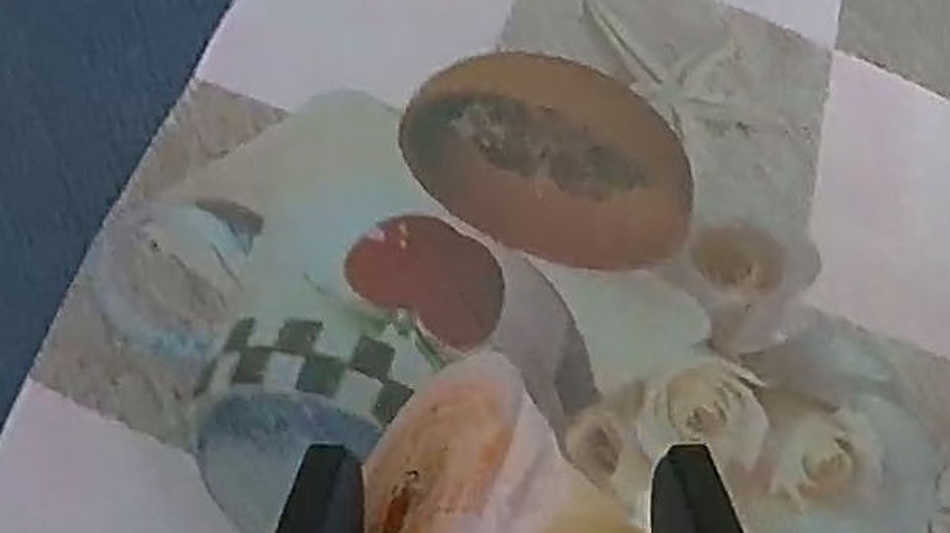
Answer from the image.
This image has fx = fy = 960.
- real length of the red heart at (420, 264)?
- close to 0.026 m
